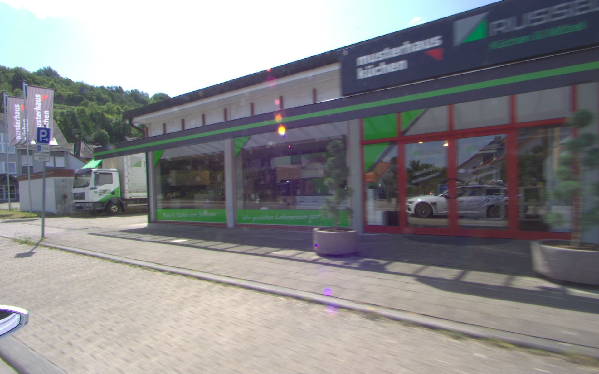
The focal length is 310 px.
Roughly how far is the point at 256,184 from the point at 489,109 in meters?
9.55

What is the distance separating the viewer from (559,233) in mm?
5797

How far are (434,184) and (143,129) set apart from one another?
12292 millimetres

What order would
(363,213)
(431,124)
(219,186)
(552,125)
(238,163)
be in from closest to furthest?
(552,125) < (431,124) < (363,213) < (238,163) < (219,186)

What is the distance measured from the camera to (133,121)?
478 inches

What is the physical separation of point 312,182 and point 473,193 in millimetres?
5528

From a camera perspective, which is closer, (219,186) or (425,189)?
(425,189)

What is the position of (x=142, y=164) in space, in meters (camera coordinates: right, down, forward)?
(-9.44, -1.64, 18.33)

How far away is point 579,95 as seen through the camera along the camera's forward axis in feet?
18.4

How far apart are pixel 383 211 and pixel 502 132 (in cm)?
300

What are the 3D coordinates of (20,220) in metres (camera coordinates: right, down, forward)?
(-12.78, 1.20, 14.01)

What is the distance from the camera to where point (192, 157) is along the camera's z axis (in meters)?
12.8

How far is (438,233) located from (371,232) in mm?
1569

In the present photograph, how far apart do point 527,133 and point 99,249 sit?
38.1 feet

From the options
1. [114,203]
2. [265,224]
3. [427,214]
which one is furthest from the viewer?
[114,203]

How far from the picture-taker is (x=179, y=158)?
43.2 ft

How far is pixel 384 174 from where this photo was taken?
11553mm

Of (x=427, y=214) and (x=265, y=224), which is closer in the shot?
(x=265, y=224)

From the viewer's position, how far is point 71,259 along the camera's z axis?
6.25 metres

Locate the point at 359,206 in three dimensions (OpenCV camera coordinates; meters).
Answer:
(1.52, 0.35, 7.86)

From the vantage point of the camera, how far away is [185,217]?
11.7m

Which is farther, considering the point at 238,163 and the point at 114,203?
the point at 114,203

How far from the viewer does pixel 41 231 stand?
403 inches
